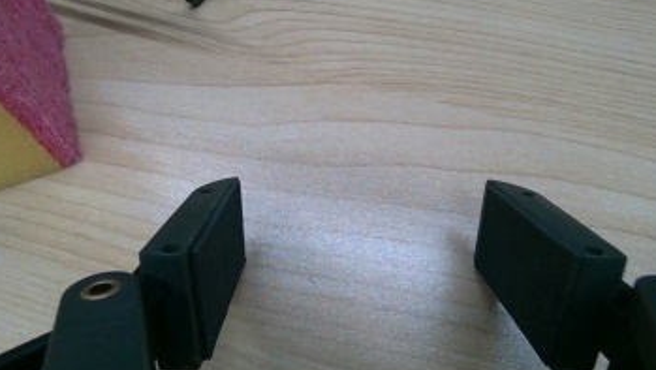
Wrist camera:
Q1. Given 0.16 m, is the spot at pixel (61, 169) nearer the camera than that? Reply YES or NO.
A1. YES.

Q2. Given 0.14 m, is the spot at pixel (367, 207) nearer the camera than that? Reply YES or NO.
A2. YES.

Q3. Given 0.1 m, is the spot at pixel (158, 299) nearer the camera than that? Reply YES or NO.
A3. YES.

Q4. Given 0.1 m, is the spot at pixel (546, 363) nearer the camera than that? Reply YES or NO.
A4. YES.

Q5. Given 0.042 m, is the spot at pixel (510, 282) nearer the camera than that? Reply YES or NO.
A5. NO.

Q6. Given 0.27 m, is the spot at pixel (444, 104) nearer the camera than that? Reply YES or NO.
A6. YES.

